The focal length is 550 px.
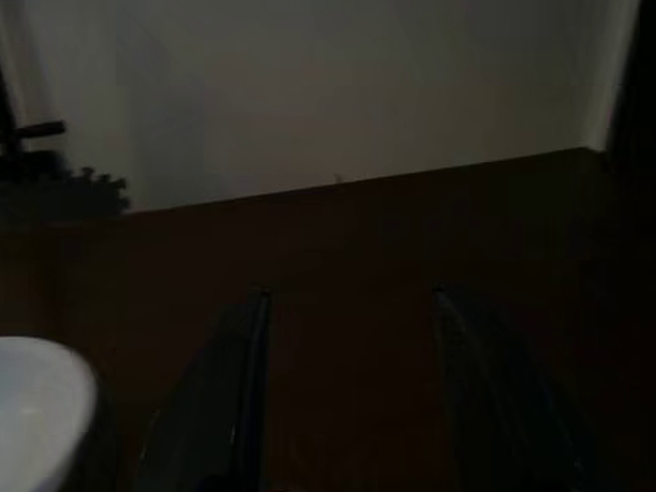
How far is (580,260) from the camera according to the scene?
18.62 inches

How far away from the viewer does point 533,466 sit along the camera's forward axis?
0.072 m

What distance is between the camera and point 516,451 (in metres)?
0.074

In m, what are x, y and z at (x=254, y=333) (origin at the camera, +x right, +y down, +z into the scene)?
(-0.012, 0.014, 0.088)

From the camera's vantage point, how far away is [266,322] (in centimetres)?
9.5

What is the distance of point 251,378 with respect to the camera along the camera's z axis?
0.081m

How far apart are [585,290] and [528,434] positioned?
0.393 metres

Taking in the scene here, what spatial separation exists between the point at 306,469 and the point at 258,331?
0.215 m

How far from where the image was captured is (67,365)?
311mm

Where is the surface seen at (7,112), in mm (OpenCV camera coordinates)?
(-659, -275, 1092)

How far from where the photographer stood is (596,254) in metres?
0.483

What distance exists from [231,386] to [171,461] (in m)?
0.013

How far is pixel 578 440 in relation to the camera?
0.075 metres

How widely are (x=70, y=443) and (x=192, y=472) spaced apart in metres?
0.243

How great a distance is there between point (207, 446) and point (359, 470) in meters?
0.230

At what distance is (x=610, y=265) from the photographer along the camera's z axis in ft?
1.530

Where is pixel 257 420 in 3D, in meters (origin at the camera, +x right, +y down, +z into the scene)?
(-0.010, 0.025, 0.080)
